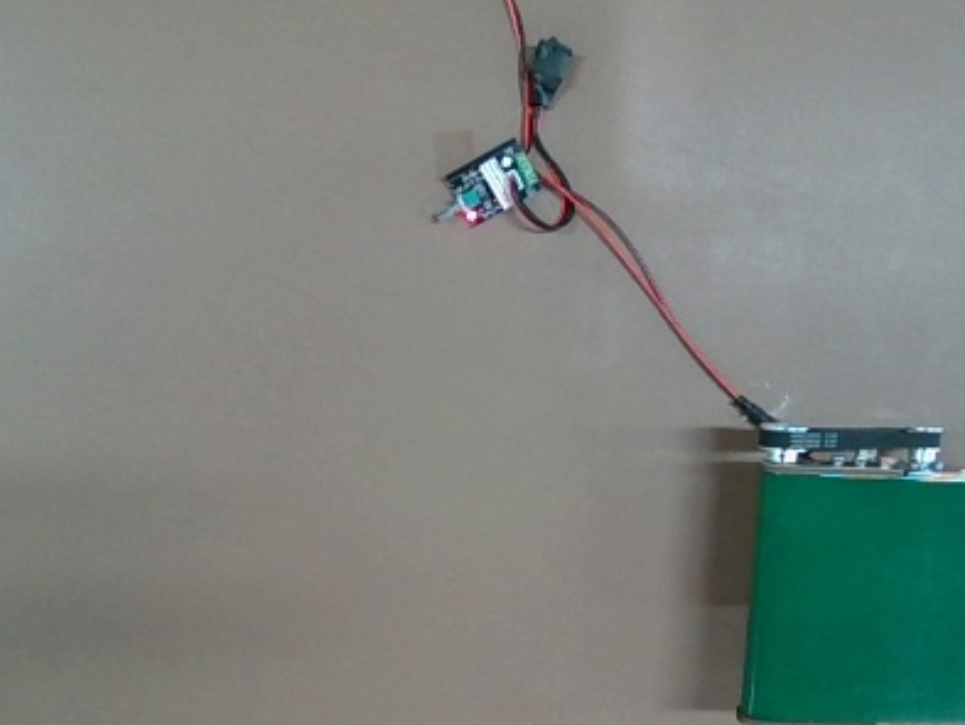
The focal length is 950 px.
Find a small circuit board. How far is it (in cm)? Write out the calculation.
Position in the image: (497, 180)
Opposite edges: (436, 216), (530, 162)
Apparent size = √((530 − 436)² + (216 − 162)²) = 108 px
Real size ≈ 6.5 cm
Depth = focal length × real size / apparent size = 950 × 6.5 / 108 = 57.2 cm
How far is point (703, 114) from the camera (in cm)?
58.5
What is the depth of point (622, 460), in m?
0.611
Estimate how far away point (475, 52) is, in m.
0.573
